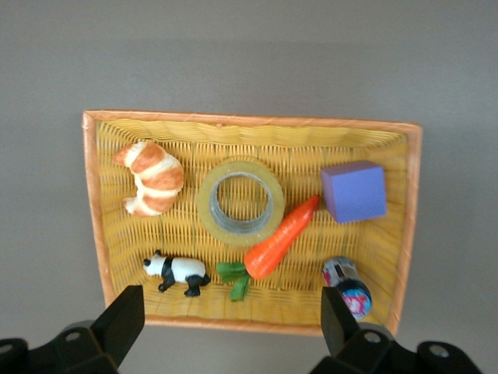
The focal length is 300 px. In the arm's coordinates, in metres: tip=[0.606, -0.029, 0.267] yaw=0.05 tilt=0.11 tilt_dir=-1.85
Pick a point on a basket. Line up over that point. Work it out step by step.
Basket: at (296, 147)
Going straight down, the gripper lands at: (251, 197)
Error right in the image: about 0.065 m
Error up in the image: about 0.069 m
Image right, in the arm's axes = (cos(yaw), sin(yaw)) = (cos(0.05), sin(0.05)) = (0.999, 0.050)
Image up, in the arm's axes = (-sin(yaw), cos(yaw)) = (-0.050, 0.999)
Move = error right * image right + error up * image up = 0.065 * (0.999, 0.050) + 0.069 * (-0.050, 0.999) = (0.061, 0.072) m
Target = tip + move = (0.606, -0.029) + (0.061, 0.072) = (0.667, 0.043) m
Distance to move = sqrt(0.061^2 + 0.072^2) = 0.094 m
Lined up to begin with (within 0.02 m)? 0.094 >= 0.02, so no
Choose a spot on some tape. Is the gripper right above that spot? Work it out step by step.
Tape: at (241, 233)
Going straight down, the gripper lands at: (251, 197)
Error right in the image: about -0.011 m
Error up in the image: about -0.037 m
Image right, in the arm's axes = (cos(yaw), sin(yaw)) = (cos(0.05), sin(0.05)) = (0.999, 0.050)
Image up, in the arm's axes = (-sin(yaw), cos(yaw)) = (-0.050, 0.999)
Move = error right * image right + error up * image up = -0.011 * (0.999, 0.050) + (-0.037) * (-0.050, 0.999) = (-0.009, -0.038) m
Target = tip + move = (0.606, -0.029) + (-0.009, -0.038) = (0.597, -0.067) m
Distance to move = sqrt((-0.009)^2 + (-0.038)^2) = 0.039 m
Lined up (within 0.02 m)? 0.039 >= 0.02, so no
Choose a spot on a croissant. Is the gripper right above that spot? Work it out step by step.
Croissant: at (156, 171)
Going straight down, the gripper lands at: (251, 197)
Error right in the image: about -0.114 m
Error up in the image: about 0.047 m
Image right, in the arm's axes = (cos(yaw), sin(yaw)) = (cos(0.05), sin(0.05)) = (0.999, 0.050)
Image up, in the arm's axes = (-sin(yaw), cos(yaw)) = (-0.050, 0.999)
Move = error right * image right + error up * image up = -0.114 * (0.999, 0.050) + 0.047 * (-0.050, 0.999) = (-0.116, 0.041) m
Target = tip + move = (0.606, -0.029) + (-0.116, 0.041) = (0.490, 0.012) m
Distance to move = sqrt((-0.116)^2 + 0.041^2) = 0.123 m
Lined up (within 0.02 m)? 0.123 >= 0.02, so no
